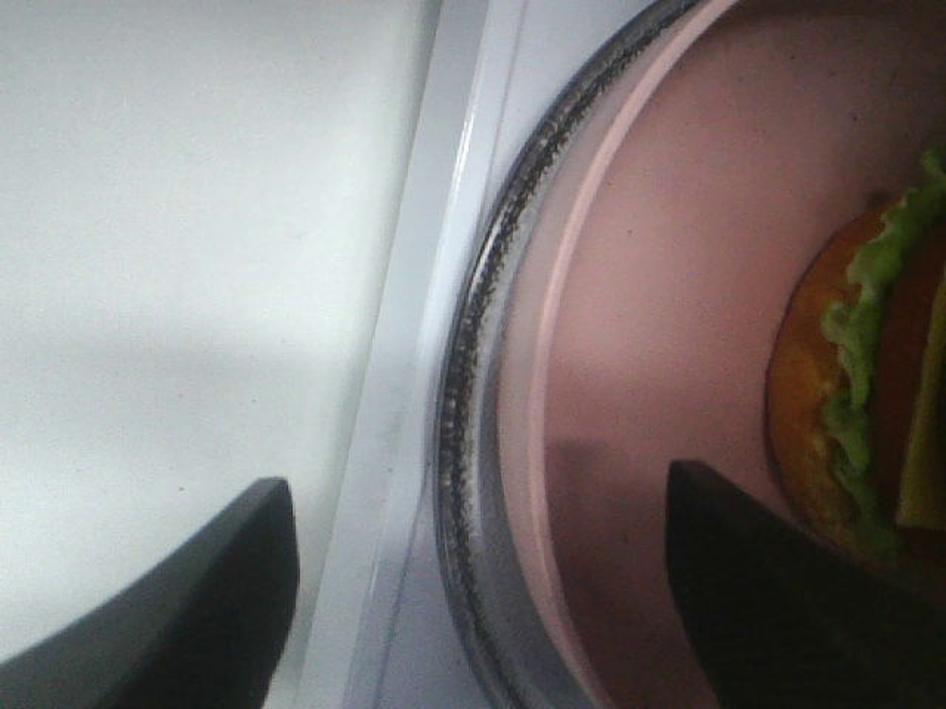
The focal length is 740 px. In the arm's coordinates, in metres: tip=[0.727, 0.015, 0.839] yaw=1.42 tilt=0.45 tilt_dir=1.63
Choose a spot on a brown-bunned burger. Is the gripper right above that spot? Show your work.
Brown-bunned burger: pixel (855, 384)
Where the gripper would land: (323, 360)
Offset right in the image ≈ 0.094 m
Offset up in the image ≈ 0.007 m (measured parallel to the ground, though from here the point appears below the landing spot)
Image right, in the arm's axes = (cos(yaw), sin(yaw)) = (cos(1.42), sin(1.42)) = (0.150, 0.989)
Image up, in the arm's axes = (-sin(yaw), cos(yaw)) = (-0.989, 0.150)
Move = offset right * image right + offset up * image up = 0.094 * (0.150, 0.989) + 0.007 * (-0.989, 0.150) = (0.007, 0.094) m
Target = tip + move = (0.727, 0.015) + (0.007, 0.094) = (0.734, 0.109) m
Distance to move = sqrt(0.007^2 + 0.094^2) = 0.094 m
Lined up (within 0.02 m)? 0.094 >= 0.02, so no
